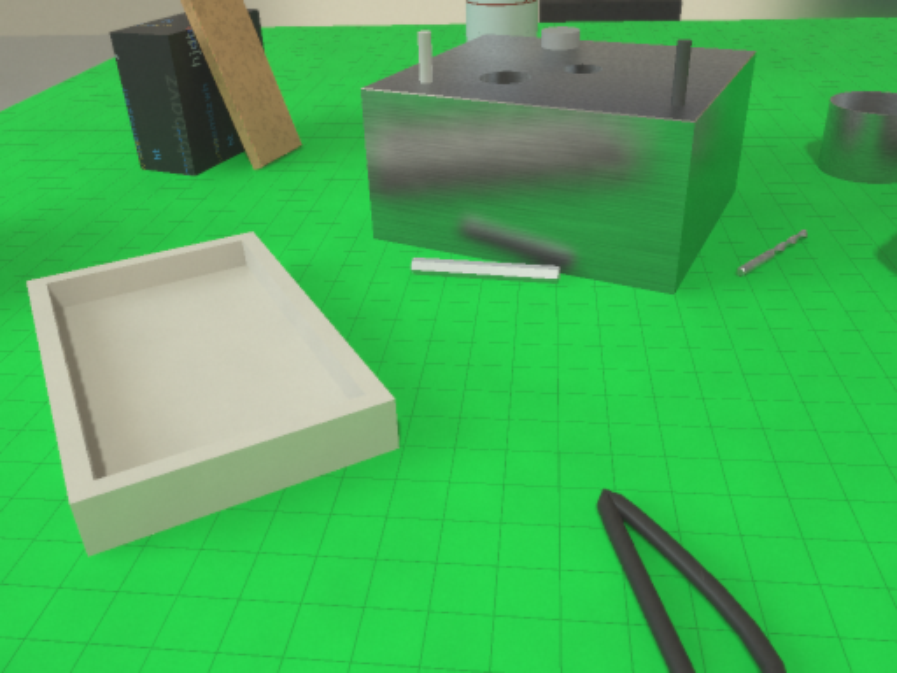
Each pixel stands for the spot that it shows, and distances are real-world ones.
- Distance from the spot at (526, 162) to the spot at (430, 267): 5.9 cm
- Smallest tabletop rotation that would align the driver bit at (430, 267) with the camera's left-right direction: 12°
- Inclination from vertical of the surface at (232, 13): 19°
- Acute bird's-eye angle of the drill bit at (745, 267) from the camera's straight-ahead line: 49°
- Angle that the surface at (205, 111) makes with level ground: 90°
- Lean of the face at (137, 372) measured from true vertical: 90°
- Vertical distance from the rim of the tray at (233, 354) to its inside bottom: 1.2 cm
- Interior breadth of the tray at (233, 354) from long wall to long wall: 7.7 cm
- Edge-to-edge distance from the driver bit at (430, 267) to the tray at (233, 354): 5.5 cm
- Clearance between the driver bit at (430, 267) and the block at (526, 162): 0.4 cm
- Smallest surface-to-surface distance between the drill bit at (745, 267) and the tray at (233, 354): 17.1 cm
